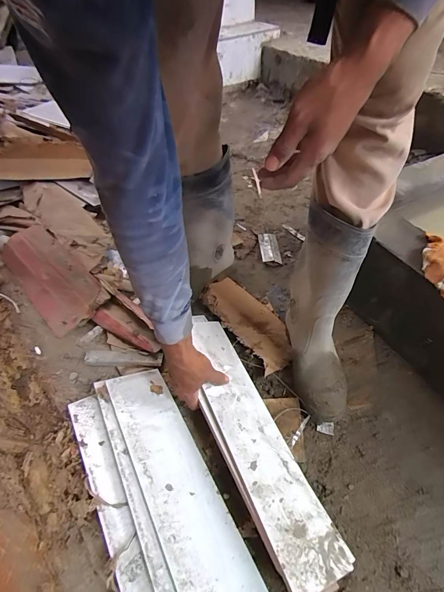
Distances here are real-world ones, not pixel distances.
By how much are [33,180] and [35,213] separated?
0.22 metres

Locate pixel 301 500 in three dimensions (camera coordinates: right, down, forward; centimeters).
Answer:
(12.5, 32.2, 50.5)

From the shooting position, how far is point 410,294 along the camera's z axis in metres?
0.66

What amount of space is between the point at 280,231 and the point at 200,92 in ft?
1.97

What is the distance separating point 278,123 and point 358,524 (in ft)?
6.03

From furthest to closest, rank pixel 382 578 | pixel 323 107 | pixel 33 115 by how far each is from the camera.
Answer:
pixel 33 115 → pixel 382 578 → pixel 323 107

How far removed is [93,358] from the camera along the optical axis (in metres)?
0.74

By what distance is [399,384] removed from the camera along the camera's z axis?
68.7 centimetres

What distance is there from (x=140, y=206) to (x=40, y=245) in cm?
75.4

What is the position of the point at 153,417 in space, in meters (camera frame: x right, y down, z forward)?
(-0.131, 0.235, 0.624)

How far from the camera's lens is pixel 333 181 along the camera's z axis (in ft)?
1.62

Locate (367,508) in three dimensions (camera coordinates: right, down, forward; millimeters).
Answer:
(244, 358, 538)

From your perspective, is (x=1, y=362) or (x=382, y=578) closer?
(x=382, y=578)

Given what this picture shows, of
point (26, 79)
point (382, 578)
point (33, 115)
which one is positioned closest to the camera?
point (382, 578)

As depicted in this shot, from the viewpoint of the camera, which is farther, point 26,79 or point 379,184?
point 26,79

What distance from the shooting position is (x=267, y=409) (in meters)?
0.64

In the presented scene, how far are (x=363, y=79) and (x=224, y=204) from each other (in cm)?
40.9

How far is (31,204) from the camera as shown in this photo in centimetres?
113.5

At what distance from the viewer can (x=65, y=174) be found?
1.31 m

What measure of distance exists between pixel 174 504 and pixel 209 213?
1.831ft

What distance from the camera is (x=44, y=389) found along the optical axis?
2.327 feet

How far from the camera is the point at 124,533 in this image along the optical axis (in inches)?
19.25

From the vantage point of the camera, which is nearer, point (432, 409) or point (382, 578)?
point (382, 578)
